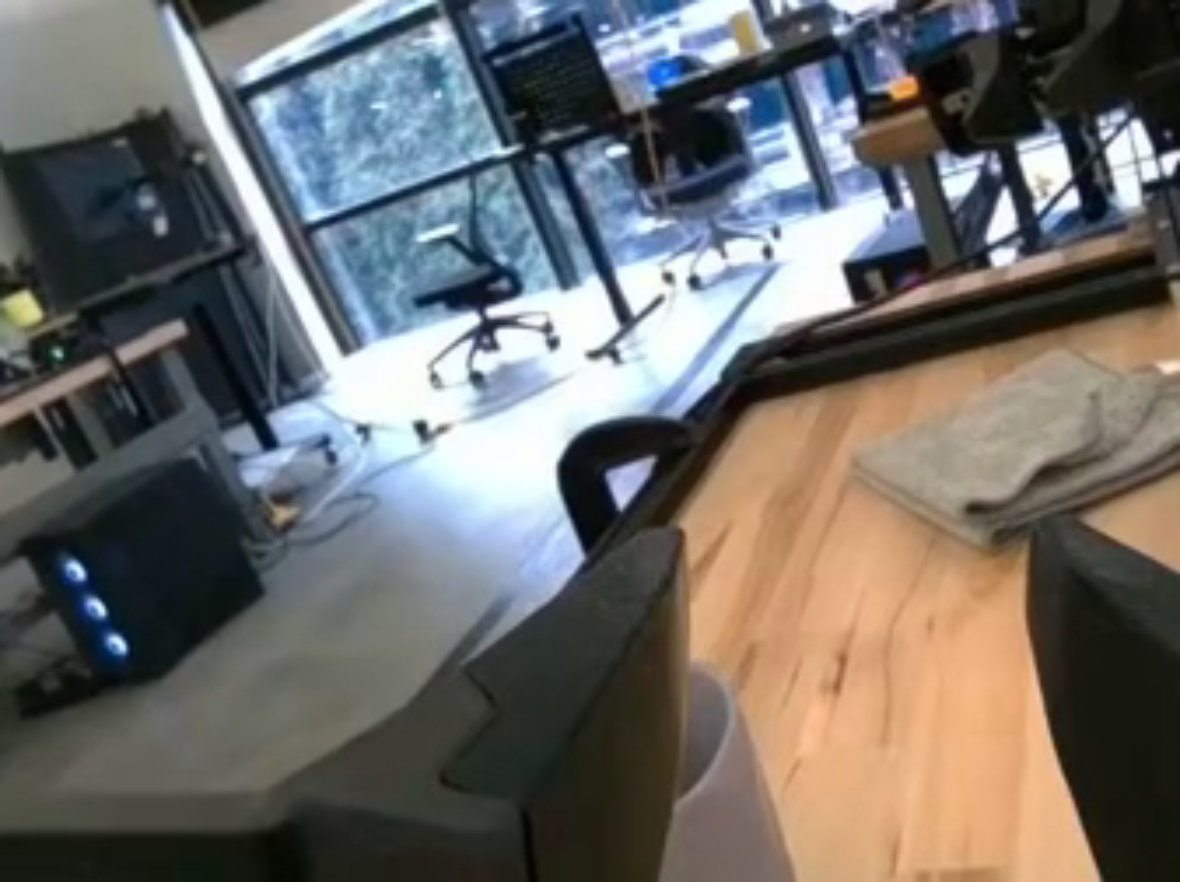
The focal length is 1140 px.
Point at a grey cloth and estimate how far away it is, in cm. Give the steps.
Position in the image: (1073, 432)
Edges: (905, 503), (1177, 382)
Span in the image = sqrt((1177 - 905)^2 + (503 - 382)^2) = 298 px
Physical span: about 16.0 cm
Depth = focal length * physical span / span in the image = 1140 * 16.0 / 298 = 61.2 cm
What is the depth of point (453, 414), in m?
5.359
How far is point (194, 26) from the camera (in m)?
5.663
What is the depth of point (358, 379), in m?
5.901
